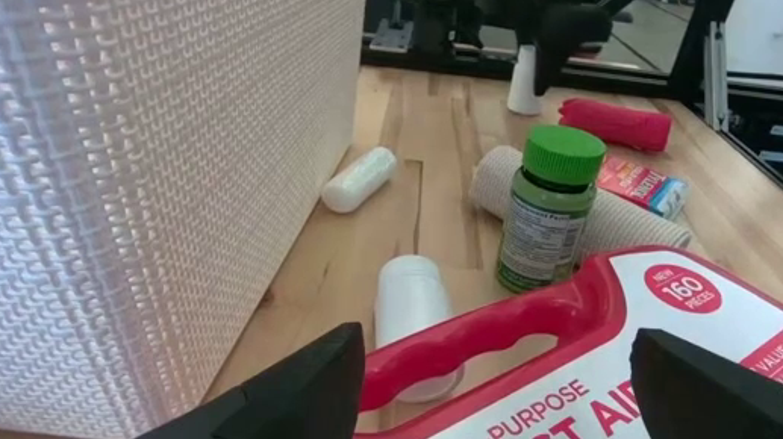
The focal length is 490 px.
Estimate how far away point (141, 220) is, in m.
0.17
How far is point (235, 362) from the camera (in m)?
0.29
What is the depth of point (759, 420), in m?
0.07
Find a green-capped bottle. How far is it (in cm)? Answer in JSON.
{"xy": [552, 191], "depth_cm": 32.1}
